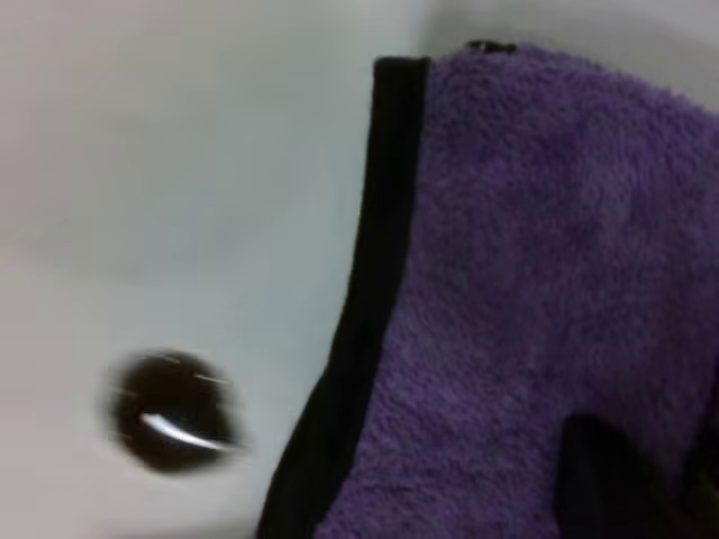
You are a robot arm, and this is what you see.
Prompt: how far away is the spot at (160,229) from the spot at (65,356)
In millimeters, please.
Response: about 36 millimeters

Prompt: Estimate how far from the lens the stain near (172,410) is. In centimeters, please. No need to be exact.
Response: about 15 centimeters

